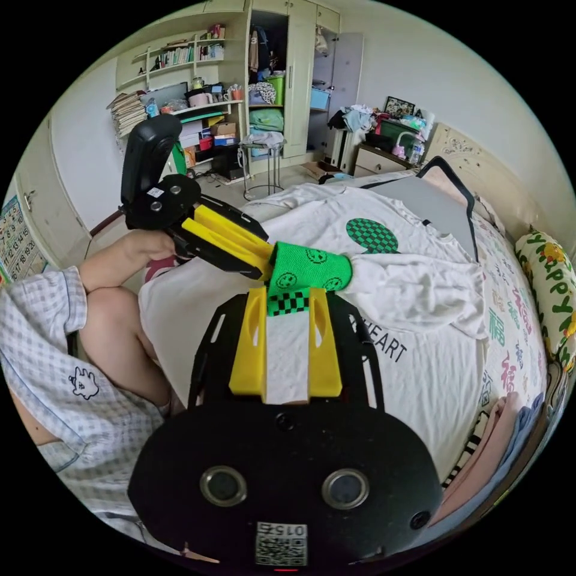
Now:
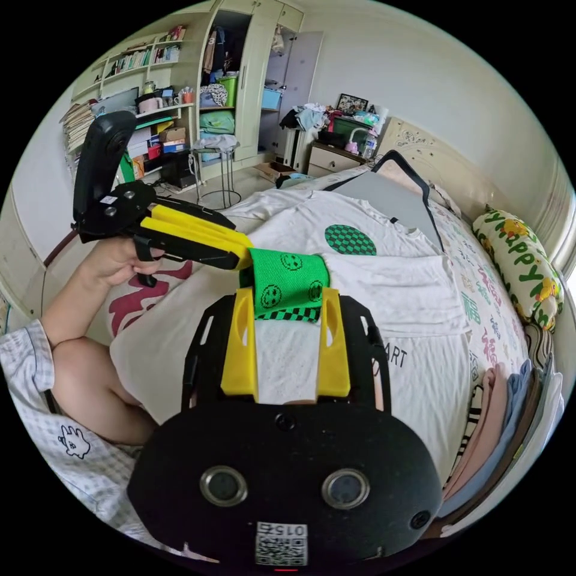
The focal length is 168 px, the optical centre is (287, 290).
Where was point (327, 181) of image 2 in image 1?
[367, 181]
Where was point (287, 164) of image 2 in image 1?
[334, 164]
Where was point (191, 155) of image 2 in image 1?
[240, 149]
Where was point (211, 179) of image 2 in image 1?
[259, 173]
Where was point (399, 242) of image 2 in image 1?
[427, 243]
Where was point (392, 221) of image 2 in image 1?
[424, 223]
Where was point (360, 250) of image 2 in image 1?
[380, 243]
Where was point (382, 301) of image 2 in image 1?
[390, 292]
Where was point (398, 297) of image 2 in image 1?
[410, 292]
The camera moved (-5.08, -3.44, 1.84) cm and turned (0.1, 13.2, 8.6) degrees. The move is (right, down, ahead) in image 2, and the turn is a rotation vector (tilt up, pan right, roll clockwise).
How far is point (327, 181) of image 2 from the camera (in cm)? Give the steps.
In image 1: (367, 181)
Lens distortion: too large to triangulate
Depth by eye: about 63.8 cm
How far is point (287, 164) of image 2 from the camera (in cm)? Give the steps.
In image 1: (334, 164)
Lens distortion: too large to triangulate
Depth by eye: about 162.3 cm
